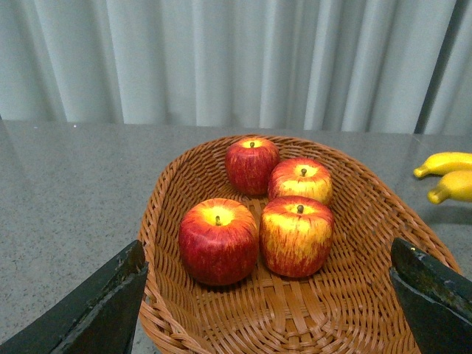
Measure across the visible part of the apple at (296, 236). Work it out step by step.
Real size ~ 7.3 cm
Edge pixels: (296, 195), (296, 277)
Apparent size = 277 - 195 = 82 px
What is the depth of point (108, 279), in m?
0.08
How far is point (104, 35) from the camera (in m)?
0.62
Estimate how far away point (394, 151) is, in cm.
55.7
